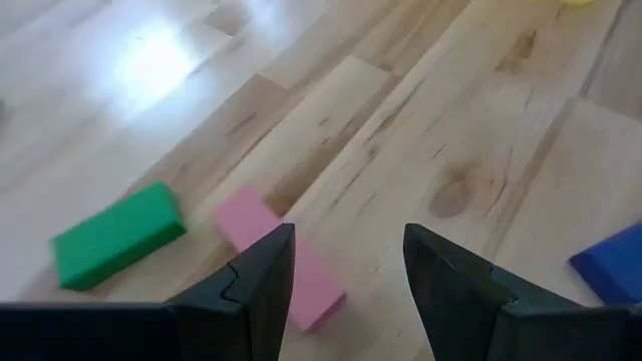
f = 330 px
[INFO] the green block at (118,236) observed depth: 162 millimetres.
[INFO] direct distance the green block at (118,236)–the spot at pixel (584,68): 288 millimetres.
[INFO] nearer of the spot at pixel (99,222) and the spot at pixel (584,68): The spot at pixel (99,222).
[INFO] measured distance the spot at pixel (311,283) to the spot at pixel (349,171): 66 millimetres.
